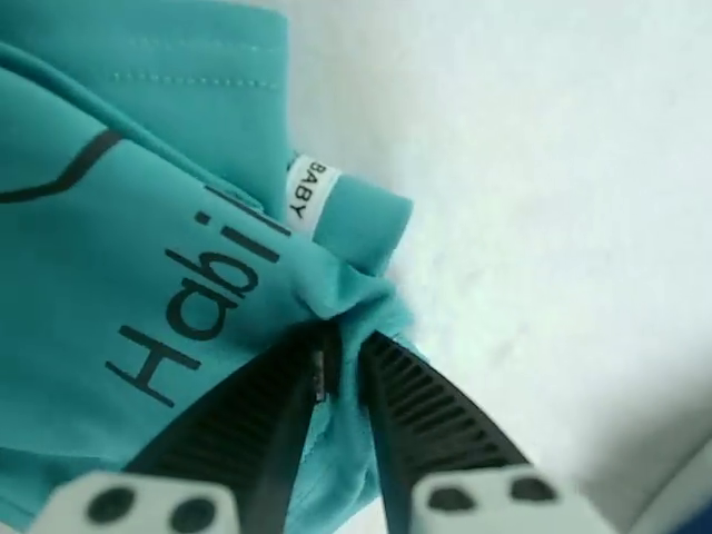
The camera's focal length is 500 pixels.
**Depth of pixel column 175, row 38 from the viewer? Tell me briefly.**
Maybe 4.0 in.

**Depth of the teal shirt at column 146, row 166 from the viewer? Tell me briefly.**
Maybe 4.0 in.

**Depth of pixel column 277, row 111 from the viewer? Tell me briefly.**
Maybe 4.2 in.

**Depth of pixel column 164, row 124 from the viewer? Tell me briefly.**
Maybe 4.1 in.

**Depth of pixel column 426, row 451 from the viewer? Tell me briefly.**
Maybe 3.4 in.

